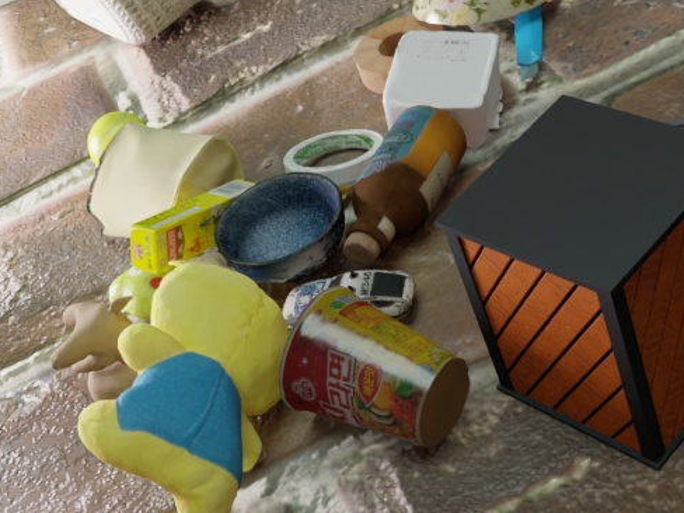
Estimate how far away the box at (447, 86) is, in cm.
119.6
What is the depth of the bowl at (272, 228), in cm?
110.3
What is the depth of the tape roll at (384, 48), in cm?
128.6
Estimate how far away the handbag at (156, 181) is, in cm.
121.5
